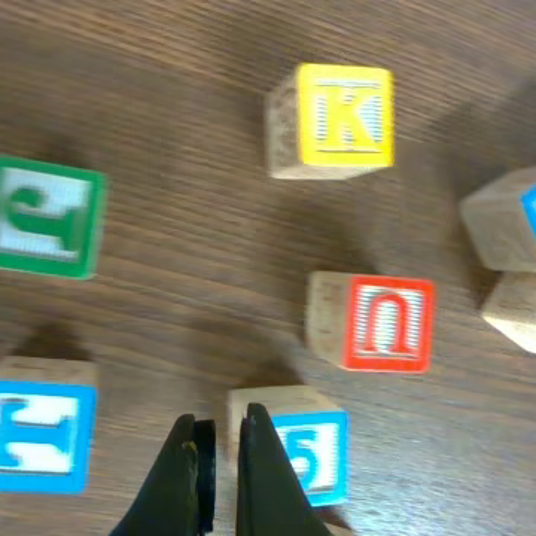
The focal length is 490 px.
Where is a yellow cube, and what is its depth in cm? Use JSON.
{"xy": [329, 106], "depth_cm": 14.4}
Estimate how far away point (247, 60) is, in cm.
17.2
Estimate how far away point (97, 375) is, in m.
0.165
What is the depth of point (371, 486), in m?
0.188
